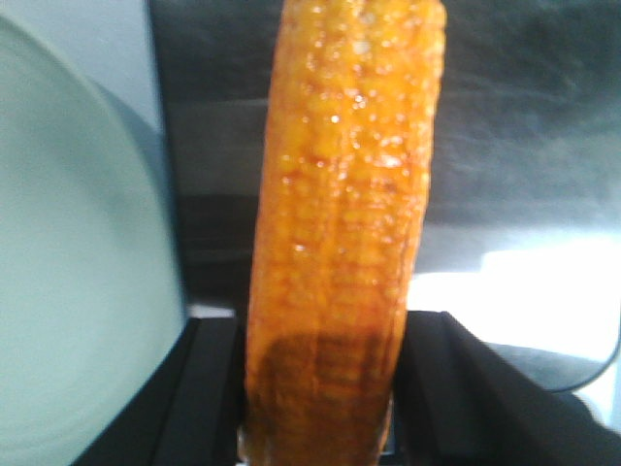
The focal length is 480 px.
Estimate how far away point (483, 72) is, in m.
0.139
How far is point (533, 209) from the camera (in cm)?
14.5
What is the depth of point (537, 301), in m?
0.151
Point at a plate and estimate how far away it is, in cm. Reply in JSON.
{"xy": [91, 310], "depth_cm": 19.4}
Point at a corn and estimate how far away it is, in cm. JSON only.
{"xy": [354, 91], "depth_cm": 9.0}
